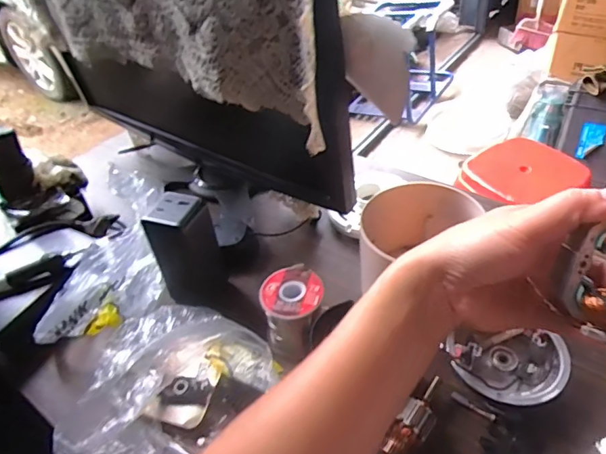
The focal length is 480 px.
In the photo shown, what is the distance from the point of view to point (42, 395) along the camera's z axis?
519mm

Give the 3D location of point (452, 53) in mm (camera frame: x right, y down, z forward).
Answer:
(755, -875, 2328)

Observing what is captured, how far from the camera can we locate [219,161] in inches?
27.38

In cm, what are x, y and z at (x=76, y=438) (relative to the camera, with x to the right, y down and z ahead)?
(-16.7, 15.5, 36.8)

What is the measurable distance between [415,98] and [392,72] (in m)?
1.83

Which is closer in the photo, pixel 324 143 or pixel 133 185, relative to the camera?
pixel 324 143

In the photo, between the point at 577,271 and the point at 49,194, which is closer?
the point at 577,271

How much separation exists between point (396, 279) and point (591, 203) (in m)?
0.12

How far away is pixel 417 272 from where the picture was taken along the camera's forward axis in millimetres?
306

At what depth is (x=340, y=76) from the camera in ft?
1.36

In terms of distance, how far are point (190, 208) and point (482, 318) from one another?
295 mm

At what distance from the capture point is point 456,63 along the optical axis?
2.34m

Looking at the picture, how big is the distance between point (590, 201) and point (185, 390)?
1.272ft

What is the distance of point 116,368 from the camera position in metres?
0.39

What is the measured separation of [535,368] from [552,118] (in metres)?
1.37

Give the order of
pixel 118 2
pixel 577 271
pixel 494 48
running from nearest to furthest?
pixel 577 271
pixel 118 2
pixel 494 48

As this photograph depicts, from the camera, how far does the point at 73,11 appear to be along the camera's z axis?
509 mm

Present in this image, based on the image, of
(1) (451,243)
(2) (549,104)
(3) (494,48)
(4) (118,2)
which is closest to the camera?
(1) (451,243)

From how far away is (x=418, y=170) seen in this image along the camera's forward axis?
178.5cm

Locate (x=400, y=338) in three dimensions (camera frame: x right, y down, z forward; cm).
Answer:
(6.2, 6.9, 30.3)

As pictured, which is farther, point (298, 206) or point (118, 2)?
point (298, 206)

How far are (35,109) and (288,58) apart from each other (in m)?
2.02

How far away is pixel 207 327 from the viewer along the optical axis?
39.6 centimetres
